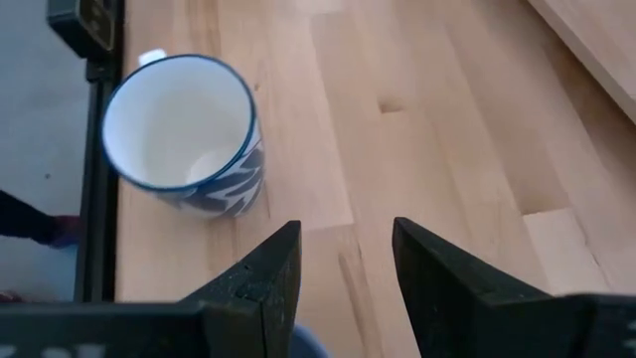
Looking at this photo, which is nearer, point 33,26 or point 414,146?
point 414,146

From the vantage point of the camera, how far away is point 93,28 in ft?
0.928

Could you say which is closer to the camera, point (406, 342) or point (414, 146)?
point (406, 342)

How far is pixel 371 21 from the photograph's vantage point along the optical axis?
1.124 feet

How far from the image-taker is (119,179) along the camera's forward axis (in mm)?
278

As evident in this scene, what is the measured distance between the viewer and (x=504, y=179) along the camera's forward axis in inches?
11.13

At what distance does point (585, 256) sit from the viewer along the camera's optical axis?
0.261 metres

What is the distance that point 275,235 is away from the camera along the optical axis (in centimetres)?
9.0

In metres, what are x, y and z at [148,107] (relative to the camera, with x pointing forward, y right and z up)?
(0.197, -0.104, 0.044)

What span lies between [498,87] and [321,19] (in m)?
0.193

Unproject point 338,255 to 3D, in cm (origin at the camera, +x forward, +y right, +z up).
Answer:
(25.7, 1.7, -6.0)

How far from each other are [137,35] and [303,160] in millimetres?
222

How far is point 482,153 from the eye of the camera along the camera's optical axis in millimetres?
291

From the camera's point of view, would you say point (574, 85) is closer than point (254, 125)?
No

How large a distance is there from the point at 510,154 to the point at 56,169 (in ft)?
4.571

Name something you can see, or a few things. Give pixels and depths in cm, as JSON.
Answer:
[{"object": "blue-rimmed white mug", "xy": [184, 140], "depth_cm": 24.7}]

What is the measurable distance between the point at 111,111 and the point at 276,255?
0.503 feet

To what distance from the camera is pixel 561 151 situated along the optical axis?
0.293m
